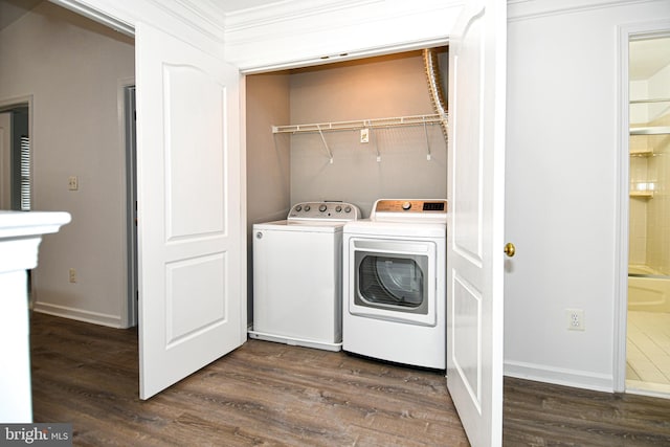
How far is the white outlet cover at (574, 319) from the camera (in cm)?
203.9
